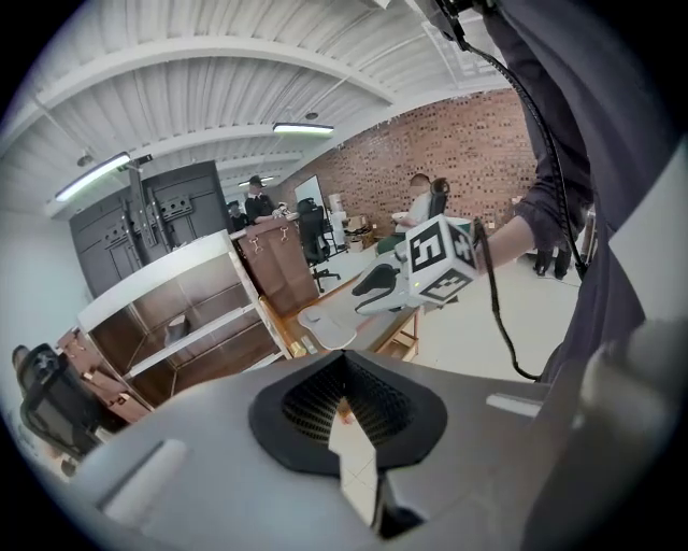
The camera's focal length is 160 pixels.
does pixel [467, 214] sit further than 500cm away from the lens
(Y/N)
N
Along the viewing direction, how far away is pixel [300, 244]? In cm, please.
I'd say 71.1cm.
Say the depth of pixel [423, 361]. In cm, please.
Around 102.4cm.
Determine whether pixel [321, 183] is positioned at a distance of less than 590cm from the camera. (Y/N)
Y
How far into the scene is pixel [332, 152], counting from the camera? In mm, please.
Looks like 3497mm.
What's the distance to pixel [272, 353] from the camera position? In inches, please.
It's roughly 28.7in from the lens.
